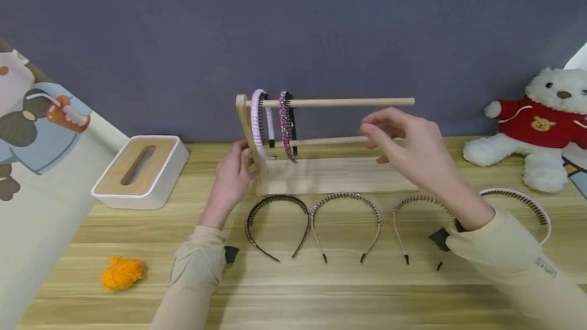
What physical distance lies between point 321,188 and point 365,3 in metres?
0.459

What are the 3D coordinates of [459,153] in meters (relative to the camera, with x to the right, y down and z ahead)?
(0.386, -0.030, 0.607)

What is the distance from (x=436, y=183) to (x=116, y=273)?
503 millimetres

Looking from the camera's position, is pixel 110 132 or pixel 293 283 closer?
pixel 293 283

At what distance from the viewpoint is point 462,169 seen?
57.5 centimetres

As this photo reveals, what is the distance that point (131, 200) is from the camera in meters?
0.552

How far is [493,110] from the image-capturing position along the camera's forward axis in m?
0.562

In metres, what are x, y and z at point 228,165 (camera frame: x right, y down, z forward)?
(-0.105, 0.001, 0.453)

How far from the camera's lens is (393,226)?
49.8 cm

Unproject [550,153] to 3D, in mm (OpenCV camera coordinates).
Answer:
(524, -27, 520)

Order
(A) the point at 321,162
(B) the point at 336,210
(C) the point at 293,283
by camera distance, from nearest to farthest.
1. (C) the point at 293,283
2. (B) the point at 336,210
3. (A) the point at 321,162

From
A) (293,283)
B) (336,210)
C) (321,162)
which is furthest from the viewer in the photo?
(321,162)

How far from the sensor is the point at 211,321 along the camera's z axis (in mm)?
443

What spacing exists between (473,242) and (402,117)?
170mm

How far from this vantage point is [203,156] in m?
0.688

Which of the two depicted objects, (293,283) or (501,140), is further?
(501,140)

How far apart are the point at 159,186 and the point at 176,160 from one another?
78 millimetres

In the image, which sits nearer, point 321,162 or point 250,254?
point 250,254

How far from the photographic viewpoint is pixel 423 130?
0.296 m

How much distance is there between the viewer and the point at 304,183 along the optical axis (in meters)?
0.578

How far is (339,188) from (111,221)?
0.459 m

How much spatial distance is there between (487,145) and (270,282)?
521 mm

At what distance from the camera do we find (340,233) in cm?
50.0
